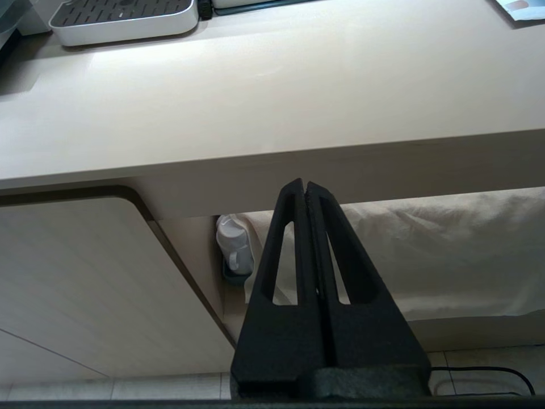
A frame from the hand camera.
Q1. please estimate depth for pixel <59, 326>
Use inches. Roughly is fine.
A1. 28 in.

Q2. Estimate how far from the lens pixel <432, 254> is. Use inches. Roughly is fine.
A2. 28 in.

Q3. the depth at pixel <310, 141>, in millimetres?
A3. 346 mm.

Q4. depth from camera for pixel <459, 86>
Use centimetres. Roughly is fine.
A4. 37 cm.

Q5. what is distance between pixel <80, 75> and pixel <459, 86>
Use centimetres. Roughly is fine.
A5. 44 cm.

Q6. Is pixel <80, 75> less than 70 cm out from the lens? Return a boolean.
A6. True

